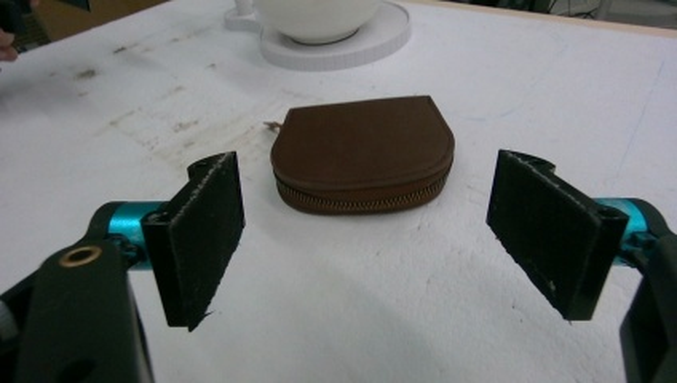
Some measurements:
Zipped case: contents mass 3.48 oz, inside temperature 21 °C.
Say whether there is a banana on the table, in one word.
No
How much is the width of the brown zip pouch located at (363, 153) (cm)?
Roughly 10.0 centimetres.
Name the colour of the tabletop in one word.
White
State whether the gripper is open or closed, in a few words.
The gripper is open
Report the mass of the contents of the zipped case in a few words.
3.48 oz
